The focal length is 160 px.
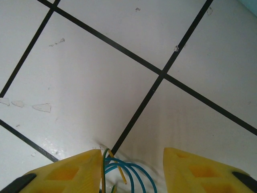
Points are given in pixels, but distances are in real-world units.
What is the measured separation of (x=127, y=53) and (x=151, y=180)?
9.5cm

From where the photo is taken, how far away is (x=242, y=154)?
0.112m

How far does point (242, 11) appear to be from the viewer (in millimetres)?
111

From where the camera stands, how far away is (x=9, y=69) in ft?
0.413

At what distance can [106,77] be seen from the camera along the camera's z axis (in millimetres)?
120

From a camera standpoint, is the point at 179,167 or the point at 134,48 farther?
the point at 134,48

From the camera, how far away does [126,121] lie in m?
0.118

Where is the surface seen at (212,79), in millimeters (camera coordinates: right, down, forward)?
(60, -13, 113)

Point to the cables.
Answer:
(120, 172)

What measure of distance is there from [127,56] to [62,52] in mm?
51

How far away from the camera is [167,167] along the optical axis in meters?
0.083

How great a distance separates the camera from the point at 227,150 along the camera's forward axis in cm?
11.3

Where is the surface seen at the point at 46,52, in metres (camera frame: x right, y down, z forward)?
(-0.064, -0.035, 0.123)

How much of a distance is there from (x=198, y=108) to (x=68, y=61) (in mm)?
103

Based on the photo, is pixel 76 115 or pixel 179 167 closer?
pixel 179 167

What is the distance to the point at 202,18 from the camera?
11.4 centimetres

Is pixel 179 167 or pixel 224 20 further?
pixel 224 20

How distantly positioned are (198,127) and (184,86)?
3.1 centimetres
